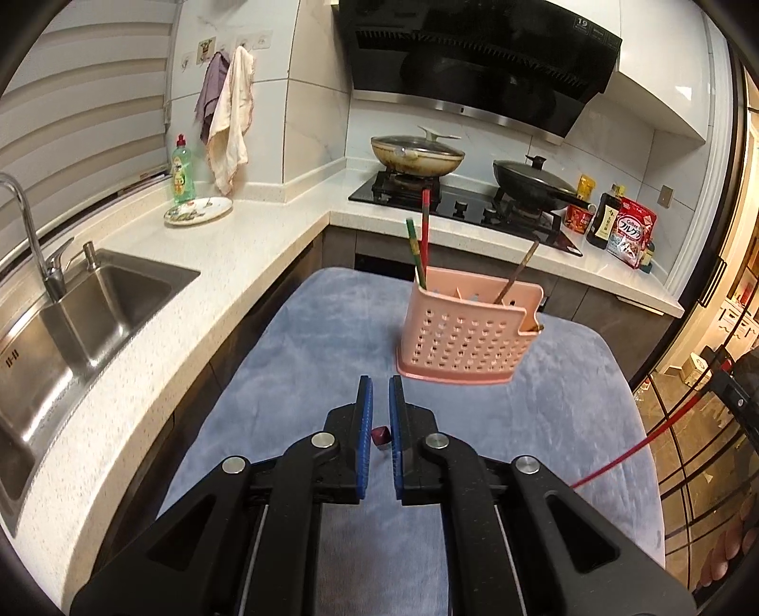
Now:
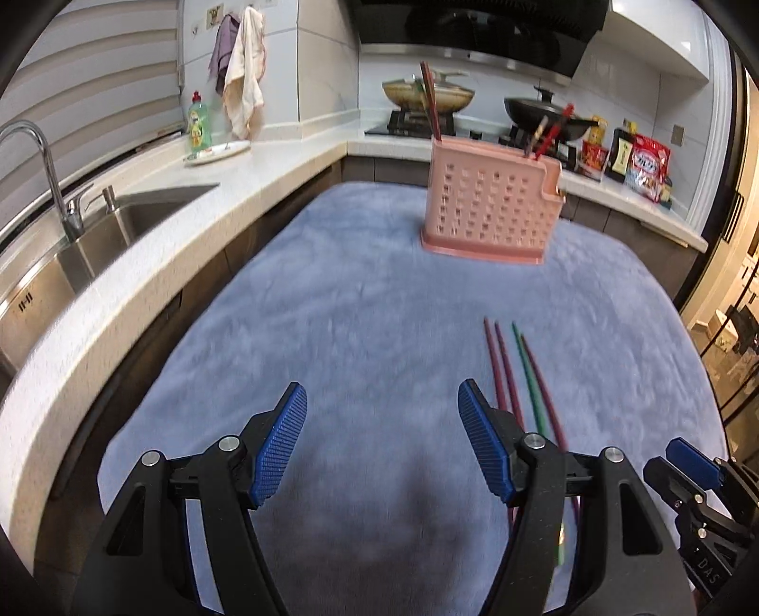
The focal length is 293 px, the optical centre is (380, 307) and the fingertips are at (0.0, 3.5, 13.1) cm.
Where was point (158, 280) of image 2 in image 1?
[153, 411]
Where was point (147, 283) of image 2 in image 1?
[143, 416]
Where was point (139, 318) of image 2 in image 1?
[141, 445]
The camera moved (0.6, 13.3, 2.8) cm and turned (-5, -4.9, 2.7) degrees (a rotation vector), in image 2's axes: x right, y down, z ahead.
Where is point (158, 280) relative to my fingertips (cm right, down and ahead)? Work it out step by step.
In image 1: (153, 411)
Lens distortion: too large to triangulate
Estimated depth ≈ 24.2 cm
Right of the camera ≈ -23.3 cm
Down from the camera ≈ -2.8 cm
Offset = (right, down, depth) - fingertips = (-23.3, -2.8, 24.2) - (0.0, 3.5, 13.1) = (-23.3, -6.3, 11.1) cm
Between the fingers? no
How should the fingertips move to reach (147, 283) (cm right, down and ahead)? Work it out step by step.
In image 1: (143, 416)
Lens distortion: too large to triangulate
Estimated depth ≈ 22.6 cm
Right of the camera ≈ -23.6 cm
Down from the camera ≈ -2.4 cm
Offset = (right, down, depth) - fingertips = (-23.6, -2.4, 22.6) - (0.0, 3.5, 13.1) = (-23.6, -5.9, 9.5) cm
Between the fingers? no
